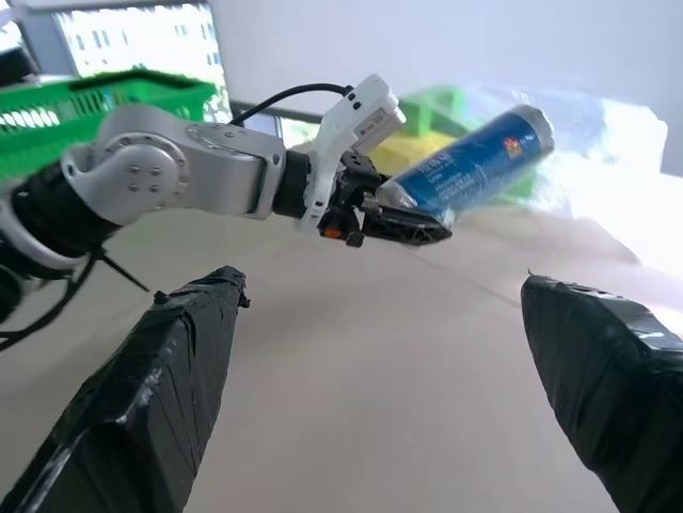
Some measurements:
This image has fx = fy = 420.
Depth comparison of the point at <617, 255> and the point at <605, 379>: the farther is the point at <617, 255>.
Comparing the point at <583, 359> with the point at <358, 238>, the nearer to the camera is the point at <583, 359>.
From where the picture was taken, the point at <160, 200> is about 25 cm away.
Along the camera's viewing axis, the point at <264, 139> is 28 cm out.
The camera is separated from the point at <113, 88> by 79 cm.
The distance separating the point at <358, 238> and the point at <113, 88> is roughly 72 cm.
Going straight from the point at <617, 255> to the point at <605, 379> covers 42 cm.
